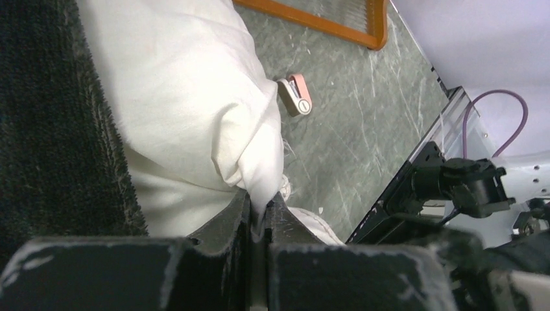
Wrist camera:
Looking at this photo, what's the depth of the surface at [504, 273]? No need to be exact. In this image, the depth of the surface at [504, 273] is roughly 0.19m.
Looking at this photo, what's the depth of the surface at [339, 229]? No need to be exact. In this image, the depth of the surface at [339, 229] is roughly 0.46m.
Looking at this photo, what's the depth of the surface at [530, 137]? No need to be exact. In this image, the depth of the surface at [530, 137] is roughly 0.62m.
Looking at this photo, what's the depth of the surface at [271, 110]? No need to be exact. In this image, the depth of the surface at [271, 110] is roughly 0.14m.
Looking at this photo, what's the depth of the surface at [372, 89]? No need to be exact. In this image, the depth of the surface at [372, 89] is roughly 0.53m.
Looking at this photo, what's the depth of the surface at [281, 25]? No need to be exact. In this image, the depth of the surface at [281, 25] is roughly 0.45m.
